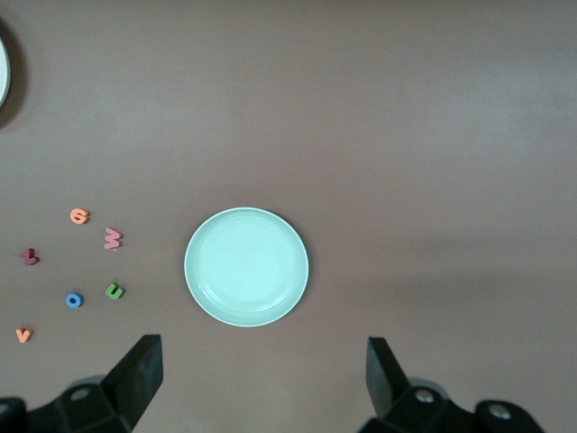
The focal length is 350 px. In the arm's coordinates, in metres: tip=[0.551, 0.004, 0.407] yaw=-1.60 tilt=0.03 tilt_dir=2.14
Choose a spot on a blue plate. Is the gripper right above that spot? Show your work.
Blue plate: at (245, 257)
Going straight down, the gripper lands at: (287, 223)
Error right in the picture ≈ -0.069 m
Error up in the picture ≈ -0.059 m
Picture right, in the arm's axes = (cos(yaw), sin(yaw)) = (cos(-1.60), sin(-1.60)) = (-0.029, -1.000)
Picture up, in the arm's axes = (-sin(yaw), cos(yaw)) = (1.000, -0.029)
Move = error right · picture right + error up · picture up = -0.069 · (-0.029, -1.000) + (-0.059) · (1.000, -0.029) = (-0.057, 0.071) m
Goal = tip + move = (0.551, 0.004) + (-0.057, 0.071) = (0.494, 0.075) m
Distance to move = √((-0.057)² + 0.071²) = 0.091 m
Lined up (within 0.02 m)? 0.091 ≥ 0.02, so no
